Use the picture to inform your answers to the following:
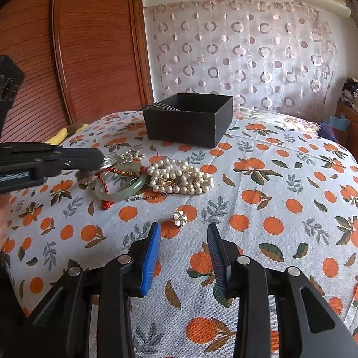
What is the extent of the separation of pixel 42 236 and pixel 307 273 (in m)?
0.28

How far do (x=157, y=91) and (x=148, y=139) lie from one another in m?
2.29

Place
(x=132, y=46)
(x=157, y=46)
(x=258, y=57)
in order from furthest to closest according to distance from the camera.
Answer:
1. (x=157, y=46)
2. (x=258, y=57)
3. (x=132, y=46)

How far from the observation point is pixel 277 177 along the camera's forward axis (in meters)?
0.19

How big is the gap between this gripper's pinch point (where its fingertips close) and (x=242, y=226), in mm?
57

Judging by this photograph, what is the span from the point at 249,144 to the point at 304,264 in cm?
20.2

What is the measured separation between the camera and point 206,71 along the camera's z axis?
1793 millimetres

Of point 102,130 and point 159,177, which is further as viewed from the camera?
point 102,130

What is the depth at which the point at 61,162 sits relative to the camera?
0.11 metres

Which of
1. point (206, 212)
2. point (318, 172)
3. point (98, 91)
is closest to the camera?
point (206, 212)

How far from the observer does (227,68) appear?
65.05 inches

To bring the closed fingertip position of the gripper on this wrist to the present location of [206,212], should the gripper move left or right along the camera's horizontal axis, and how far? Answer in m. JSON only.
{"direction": "right", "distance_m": 0.022}

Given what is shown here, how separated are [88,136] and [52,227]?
0.28m

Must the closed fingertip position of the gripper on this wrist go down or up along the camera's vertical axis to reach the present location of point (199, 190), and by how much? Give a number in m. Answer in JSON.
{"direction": "up", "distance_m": 0.029}

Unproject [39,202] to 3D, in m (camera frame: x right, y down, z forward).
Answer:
(-0.225, 0.034, 0.202)

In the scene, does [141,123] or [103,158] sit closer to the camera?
[103,158]

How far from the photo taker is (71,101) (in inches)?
29.74

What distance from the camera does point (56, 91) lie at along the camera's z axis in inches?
26.15

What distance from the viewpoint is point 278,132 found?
0.946 feet

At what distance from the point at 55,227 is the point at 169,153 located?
0.19 m

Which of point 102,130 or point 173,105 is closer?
point 173,105

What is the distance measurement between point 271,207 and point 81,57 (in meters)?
1.16

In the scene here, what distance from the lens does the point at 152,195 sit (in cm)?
18.9

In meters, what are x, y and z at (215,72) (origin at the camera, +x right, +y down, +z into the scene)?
(0.431, -1.311, 1.754)

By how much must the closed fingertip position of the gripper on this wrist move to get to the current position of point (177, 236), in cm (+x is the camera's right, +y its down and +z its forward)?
(-0.7, 1.0, 1.8)

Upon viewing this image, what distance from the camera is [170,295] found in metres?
0.10

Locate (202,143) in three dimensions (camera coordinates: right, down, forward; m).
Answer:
(0.036, -0.054, 0.258)
